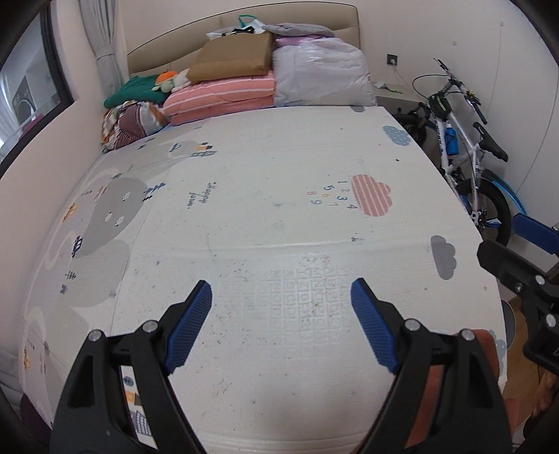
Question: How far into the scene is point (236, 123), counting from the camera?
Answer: 86.5 cm or so.

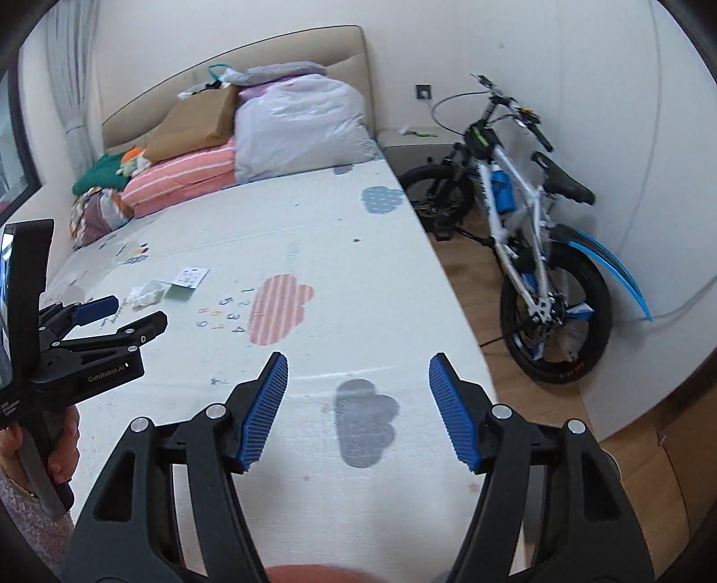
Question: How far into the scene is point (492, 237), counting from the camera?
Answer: 87.5 cm or so.

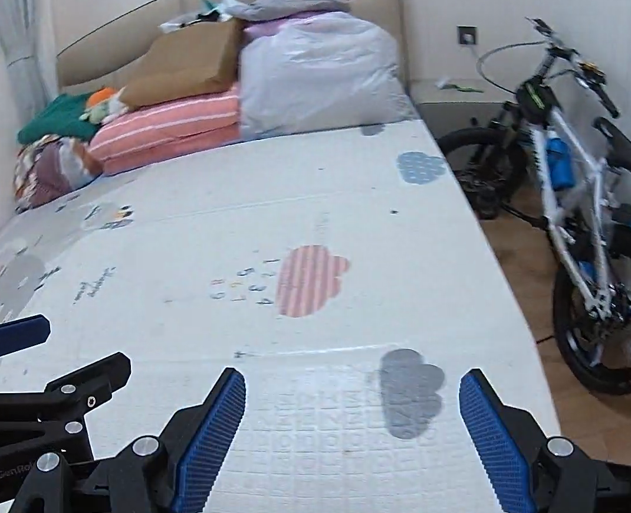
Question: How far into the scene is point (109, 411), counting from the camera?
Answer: 41.4 cm or so.

